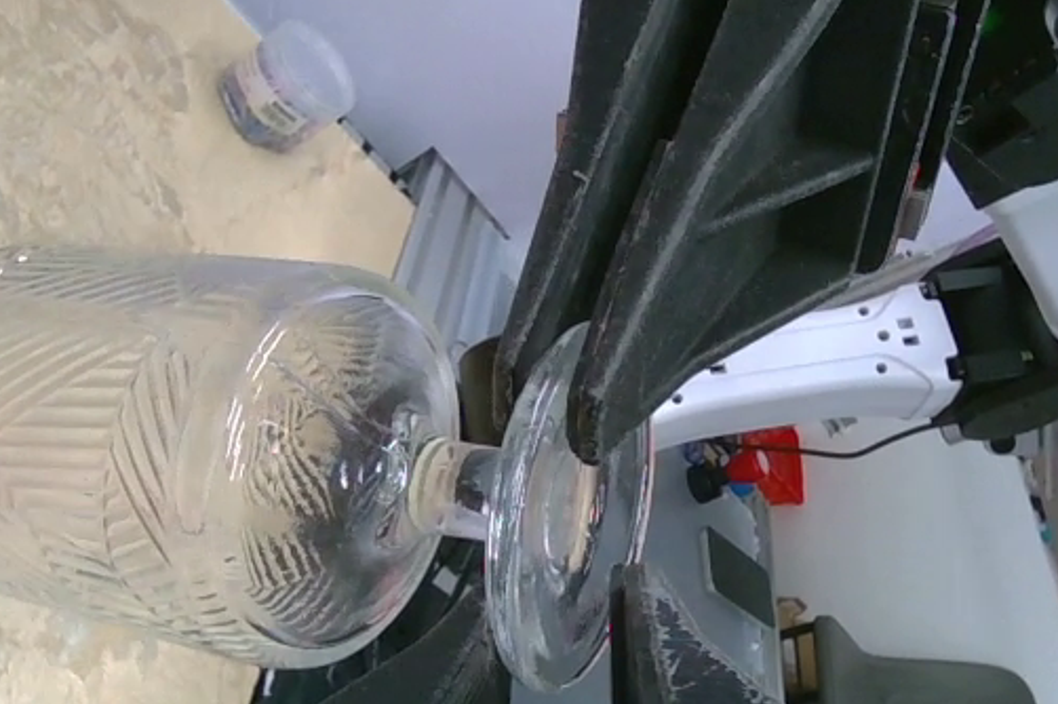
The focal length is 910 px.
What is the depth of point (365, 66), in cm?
66.0
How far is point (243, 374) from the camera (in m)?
0.123
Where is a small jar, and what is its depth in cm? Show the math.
Location: (285, 81)
Endpoints: (230, 120), (339, 54)
Size in pixels = sqrt((339 - 230)^2 + (120 - 54)^2) = 127 px
Physical size: about 7.5 cm
Depth = focal length * physical size / size in pixels = 910 * 7.5 / 127 = 53.7 cm
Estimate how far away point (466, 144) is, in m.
0.707
